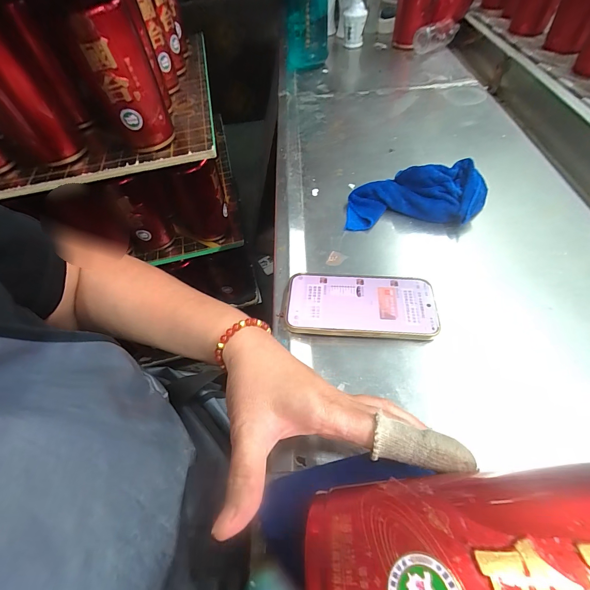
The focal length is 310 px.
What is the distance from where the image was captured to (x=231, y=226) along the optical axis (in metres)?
0.70

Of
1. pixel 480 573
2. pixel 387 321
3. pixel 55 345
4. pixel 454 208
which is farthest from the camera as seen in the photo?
pixel 454 208

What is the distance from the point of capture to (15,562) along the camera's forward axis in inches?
4.82

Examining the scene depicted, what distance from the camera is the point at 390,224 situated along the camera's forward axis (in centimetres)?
42.4

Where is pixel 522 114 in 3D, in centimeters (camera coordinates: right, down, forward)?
(42.4, -33.6, 58.1)

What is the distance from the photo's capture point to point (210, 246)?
650mm

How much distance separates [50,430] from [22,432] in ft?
0.04

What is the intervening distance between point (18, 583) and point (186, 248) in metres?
0.58

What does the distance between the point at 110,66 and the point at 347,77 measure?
57.8 cm

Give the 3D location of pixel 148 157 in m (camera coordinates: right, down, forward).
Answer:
(-0.218, -0.203, 0.462)

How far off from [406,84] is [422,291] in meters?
0.51

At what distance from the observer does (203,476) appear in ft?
0.94

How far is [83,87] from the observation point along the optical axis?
1.585 ft

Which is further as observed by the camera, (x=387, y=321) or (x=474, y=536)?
(x=387, y=321)

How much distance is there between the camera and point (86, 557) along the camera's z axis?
141mm

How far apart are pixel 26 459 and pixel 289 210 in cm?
38.2

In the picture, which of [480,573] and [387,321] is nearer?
[480,573]

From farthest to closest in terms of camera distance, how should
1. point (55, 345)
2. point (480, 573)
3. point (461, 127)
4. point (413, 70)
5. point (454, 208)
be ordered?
1. point (413, 70)
2. point (461, 127)
3. point (454, 208)
4. point (55, 345)
5. point (480, 573)

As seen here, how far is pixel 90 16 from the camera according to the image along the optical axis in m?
0.34

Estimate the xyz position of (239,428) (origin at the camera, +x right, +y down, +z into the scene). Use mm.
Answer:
(-34, 83, 193)

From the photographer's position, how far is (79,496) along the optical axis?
0.15 meters

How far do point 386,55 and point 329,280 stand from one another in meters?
0.68
